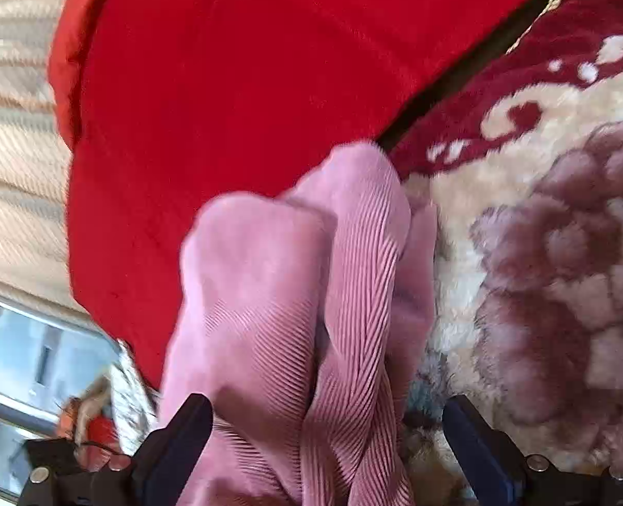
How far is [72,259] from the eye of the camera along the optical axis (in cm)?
77.7

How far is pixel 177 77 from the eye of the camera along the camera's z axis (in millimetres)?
335

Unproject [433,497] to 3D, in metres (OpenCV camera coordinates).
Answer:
(0.051, 0.099, 0.095)

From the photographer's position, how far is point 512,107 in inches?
6.32

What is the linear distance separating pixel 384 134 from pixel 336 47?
0.093 metres

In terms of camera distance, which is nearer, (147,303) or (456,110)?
(456,110)

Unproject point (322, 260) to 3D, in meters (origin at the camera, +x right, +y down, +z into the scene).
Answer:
(0.005, 0.003, 0.137)

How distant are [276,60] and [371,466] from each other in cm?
32.0

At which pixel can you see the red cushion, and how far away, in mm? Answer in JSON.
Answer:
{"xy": [266, 72], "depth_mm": 278}

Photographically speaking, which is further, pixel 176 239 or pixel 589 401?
pixel 176 239

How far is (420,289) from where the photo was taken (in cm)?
13.4

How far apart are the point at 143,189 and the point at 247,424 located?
0.471 m

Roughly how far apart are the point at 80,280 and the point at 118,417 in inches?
17.75

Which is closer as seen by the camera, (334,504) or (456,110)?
(334,504)

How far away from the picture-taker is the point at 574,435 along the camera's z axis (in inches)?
2.51

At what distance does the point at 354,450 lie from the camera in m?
0.093

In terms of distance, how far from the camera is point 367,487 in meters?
0.084

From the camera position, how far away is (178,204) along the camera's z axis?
1.417 feet

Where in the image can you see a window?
(23, 346)
